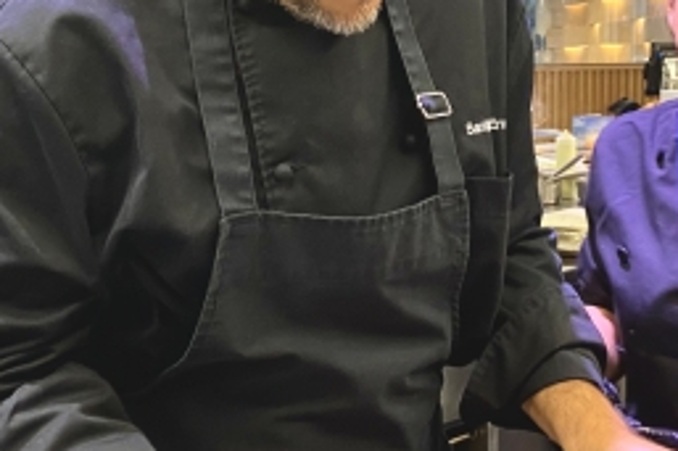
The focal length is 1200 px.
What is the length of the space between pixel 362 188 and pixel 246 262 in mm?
161

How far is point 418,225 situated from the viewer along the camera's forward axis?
4.16ft

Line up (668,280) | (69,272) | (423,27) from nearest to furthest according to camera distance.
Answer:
(69,272)
(423,27)
(668,280)

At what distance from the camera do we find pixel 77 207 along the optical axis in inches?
45.3

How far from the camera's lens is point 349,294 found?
1229 millimetres

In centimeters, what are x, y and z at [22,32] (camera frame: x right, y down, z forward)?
(-30, -18, 115)

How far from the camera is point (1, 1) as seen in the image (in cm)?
122

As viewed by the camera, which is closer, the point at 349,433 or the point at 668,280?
the point at 349,433

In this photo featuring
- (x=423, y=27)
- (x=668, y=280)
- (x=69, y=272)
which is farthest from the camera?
(x=668, y=280)

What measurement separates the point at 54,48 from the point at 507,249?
633 mm

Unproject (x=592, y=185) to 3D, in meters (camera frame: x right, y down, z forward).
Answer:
(0.44, -0.07, 2.04)

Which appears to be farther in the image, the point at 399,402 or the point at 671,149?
the point at 671,149

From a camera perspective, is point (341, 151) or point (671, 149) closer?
point (341, 151)

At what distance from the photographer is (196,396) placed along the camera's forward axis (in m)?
1.23

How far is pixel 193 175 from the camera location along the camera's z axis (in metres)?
1.18

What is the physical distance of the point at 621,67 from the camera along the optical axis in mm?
14037

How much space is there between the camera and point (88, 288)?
1.16m

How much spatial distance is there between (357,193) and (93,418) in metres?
0.36

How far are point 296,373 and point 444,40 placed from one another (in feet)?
1.40

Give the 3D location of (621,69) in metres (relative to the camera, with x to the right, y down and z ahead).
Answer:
(3.37, -1.86, 14.06)

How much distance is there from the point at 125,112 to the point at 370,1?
0.26 m

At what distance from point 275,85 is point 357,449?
1.28 ft

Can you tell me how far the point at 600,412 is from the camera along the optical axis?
138cm
